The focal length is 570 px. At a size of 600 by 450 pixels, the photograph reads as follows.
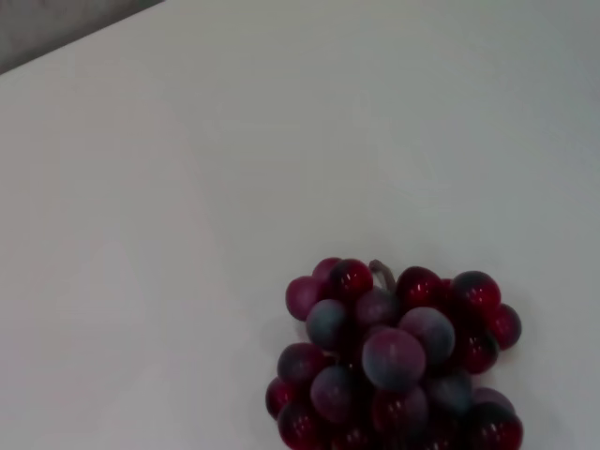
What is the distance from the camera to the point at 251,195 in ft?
0.980

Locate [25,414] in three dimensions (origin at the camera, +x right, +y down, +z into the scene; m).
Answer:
(-0.122, 0.085, 0.262)

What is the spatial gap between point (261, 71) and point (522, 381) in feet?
0.719

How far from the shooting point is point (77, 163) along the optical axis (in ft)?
1.082

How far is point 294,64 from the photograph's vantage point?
33.9cm

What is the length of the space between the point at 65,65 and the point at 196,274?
185 mm

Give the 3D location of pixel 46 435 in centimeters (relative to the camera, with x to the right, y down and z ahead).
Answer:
(-11.0, 9.3, 25.6)

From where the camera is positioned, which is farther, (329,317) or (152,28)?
(152,28)

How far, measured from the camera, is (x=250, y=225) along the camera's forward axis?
0.290 meters

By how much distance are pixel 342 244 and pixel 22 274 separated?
0.167 metres

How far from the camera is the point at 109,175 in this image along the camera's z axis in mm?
322

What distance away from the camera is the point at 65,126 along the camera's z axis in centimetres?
34.6

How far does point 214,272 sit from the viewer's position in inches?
11.06

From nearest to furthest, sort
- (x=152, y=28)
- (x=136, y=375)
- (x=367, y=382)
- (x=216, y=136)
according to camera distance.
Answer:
1. (x=367, y=382)
2. (x=136, y=375)
3. (x=216, y=136)
4. (x=152, y=28)

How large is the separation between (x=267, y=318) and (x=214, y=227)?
0.193ft

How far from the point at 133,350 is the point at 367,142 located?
0.514ft

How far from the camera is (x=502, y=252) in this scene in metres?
0.261

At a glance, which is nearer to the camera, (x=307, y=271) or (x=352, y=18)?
(x=307, y=271)

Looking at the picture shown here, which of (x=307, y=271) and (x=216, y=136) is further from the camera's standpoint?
(x=216, y=136)

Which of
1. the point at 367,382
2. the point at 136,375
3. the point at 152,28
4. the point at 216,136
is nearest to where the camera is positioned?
the point at 367,382

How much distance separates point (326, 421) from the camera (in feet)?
0.681

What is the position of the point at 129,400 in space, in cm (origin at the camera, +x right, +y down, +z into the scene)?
(-7.3, 7.7, 25.7)

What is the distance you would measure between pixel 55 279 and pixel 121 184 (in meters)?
0.062
